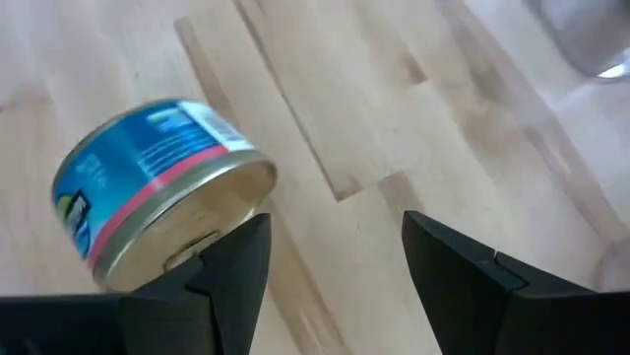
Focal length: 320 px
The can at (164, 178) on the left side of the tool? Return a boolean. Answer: True
